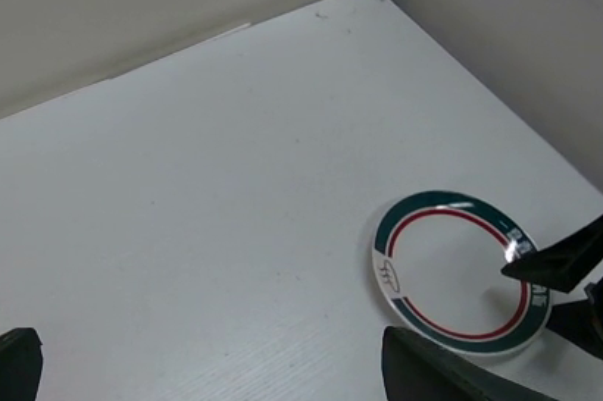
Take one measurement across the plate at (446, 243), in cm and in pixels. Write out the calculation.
Actual span: about 18.0 cm
Opposite edges: (378, 226), (546, 319)
Span in the image = sqrt((546 - 378)^2 + (319 - 226)^2) = 192 px
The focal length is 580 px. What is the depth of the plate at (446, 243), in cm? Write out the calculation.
Depth = focal length * actual span / span in the image = 580 * 18.0 / 192 = 54.4 cm
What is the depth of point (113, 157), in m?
0.575
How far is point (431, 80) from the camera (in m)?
0.689
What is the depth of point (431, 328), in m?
0.525
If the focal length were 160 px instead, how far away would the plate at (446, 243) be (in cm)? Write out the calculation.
Depth = focal length * actual span / span in the image = 160 * 18.0 / 192 = 15.0 cm
